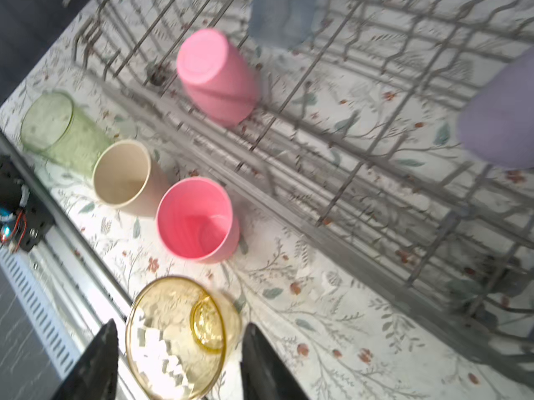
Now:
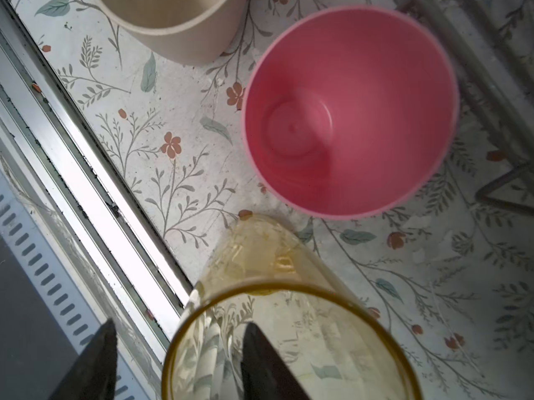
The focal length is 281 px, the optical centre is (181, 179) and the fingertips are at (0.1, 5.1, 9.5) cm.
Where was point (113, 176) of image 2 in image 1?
[122, 294]
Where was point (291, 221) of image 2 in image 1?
[230, 294]
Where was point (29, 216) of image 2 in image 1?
[70, 338]
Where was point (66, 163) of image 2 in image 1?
[93, 295]
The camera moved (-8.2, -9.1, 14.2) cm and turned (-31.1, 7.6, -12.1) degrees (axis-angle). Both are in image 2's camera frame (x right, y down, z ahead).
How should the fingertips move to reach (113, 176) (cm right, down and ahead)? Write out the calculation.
In image 1: (122, 294)
Lens distortion: small, but non-square pixels can throw off triangulation
Estimated depth ≈ 25.0 cm
Right of the camera = (x - centre x) * depth / focal length = (113 - 181) * 25.0 / 281 = -6.0 cm
Down from the camera = (y - centre y) * depth / focal length = (176 - 179) * 25.0 / 281 = -0.3 cm
Offset = (right, down, depth) - fingertips = (-6.0, -0.3, 25.0) - (0.1, 5.1, 9.5) = (-6.1, -5.4, 15.5) cm
If I closed now, would that point be between the fingertips? no
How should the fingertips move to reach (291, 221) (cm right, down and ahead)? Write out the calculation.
In image 1: (230, 294)
Lens distortion: small
With the camera's turn undone = (230, 294) rotated by (31.1, -7.6, 12.1) degrees = (182, 139)
Disparity in x = 182 - 291 = -109 px
Pixels from centre = 182 - 181 = 1 px
Depth = (focal length * move right - pixels from centre * move ahead) / disparity = (281 * (-8.2) - 1 * 14.2) / (-109) = (-2304.2 - 14.2) / (-109) = -2318.4 / (-109) = 21.3 cm
Right of the camera ≈ 8.3 cm
Down from the camera ≈ 3.0 cm
Offset = (right, down, depth) - fingertips = (8.3, 3.0, 21.3) - (0.1, 5.1, 9.5) = (8.2, -2.1, 11.8) cm
If I closed now, would that point be between the fingertips? no
